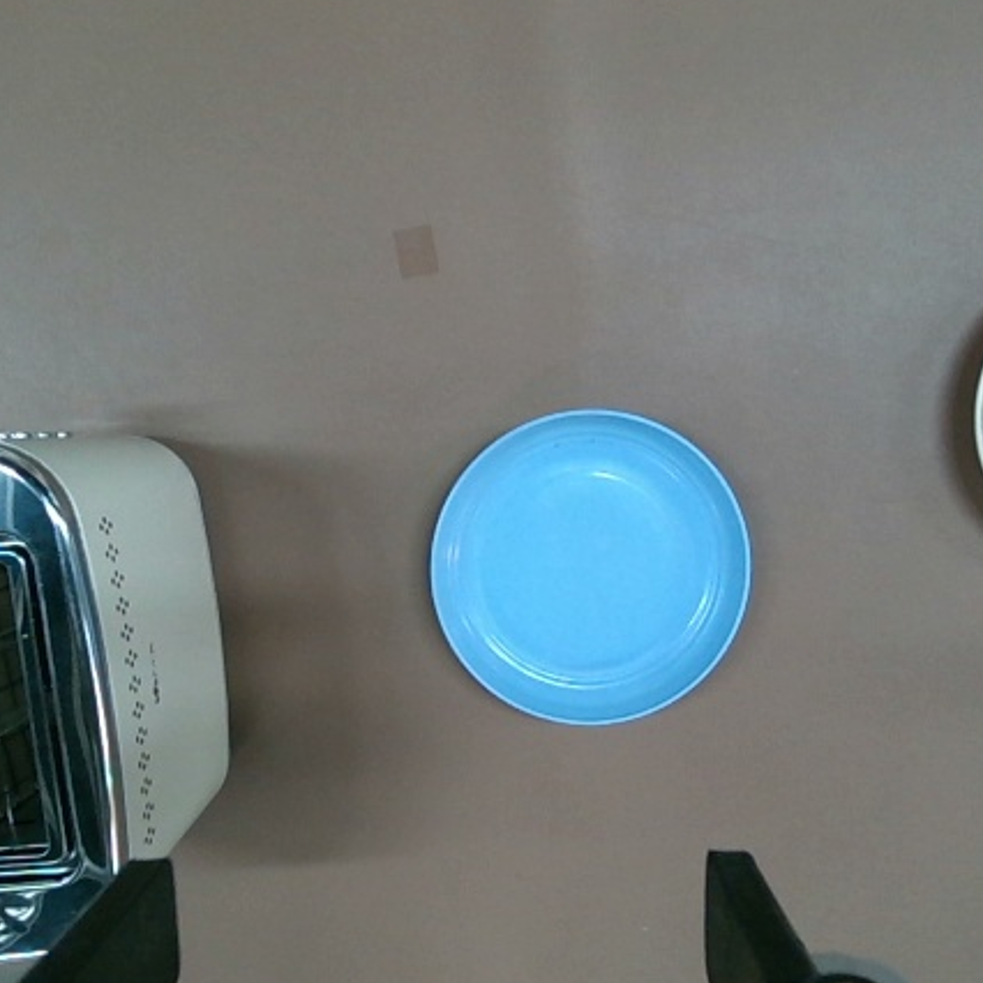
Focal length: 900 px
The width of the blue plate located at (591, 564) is 199 mm.
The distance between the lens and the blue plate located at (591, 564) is 573 mm.
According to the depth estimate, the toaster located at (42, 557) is 399 mm from the camera.
